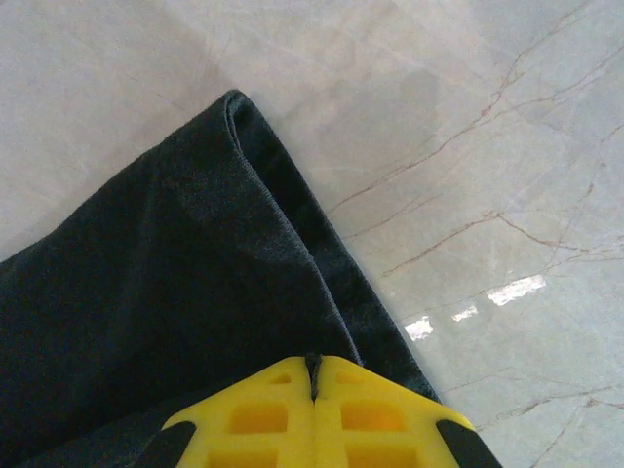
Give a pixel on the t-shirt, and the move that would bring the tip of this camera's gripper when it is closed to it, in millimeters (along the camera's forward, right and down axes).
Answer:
[147,274], offset (32, -54, -22)

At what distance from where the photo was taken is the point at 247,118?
0.367 feet

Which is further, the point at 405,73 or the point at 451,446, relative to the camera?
the point at 405,73

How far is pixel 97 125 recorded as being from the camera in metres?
0.123

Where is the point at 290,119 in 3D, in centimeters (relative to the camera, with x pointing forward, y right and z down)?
(11.2, -0.5, -3.4)

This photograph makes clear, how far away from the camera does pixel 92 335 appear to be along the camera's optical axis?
0.447ft

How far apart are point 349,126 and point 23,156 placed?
0.113m

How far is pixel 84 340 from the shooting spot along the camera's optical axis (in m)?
0.138

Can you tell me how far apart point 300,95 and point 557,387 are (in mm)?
122

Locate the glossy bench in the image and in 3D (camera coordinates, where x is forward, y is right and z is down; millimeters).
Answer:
(439, 117), at (105, 36, -33)

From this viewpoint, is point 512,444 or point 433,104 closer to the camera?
point 433,104

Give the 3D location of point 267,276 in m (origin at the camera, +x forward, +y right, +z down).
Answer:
(0.113, -0.012, 0.012)

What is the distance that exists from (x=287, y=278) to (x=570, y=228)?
0.269 ft

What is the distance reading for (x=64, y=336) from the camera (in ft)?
0.457

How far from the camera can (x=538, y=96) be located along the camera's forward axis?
100mm

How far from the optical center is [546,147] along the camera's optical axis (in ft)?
0.337

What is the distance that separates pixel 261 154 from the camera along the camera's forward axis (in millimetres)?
114

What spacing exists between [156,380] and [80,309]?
0.122 ft

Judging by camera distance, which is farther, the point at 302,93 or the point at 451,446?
the point at 302,93
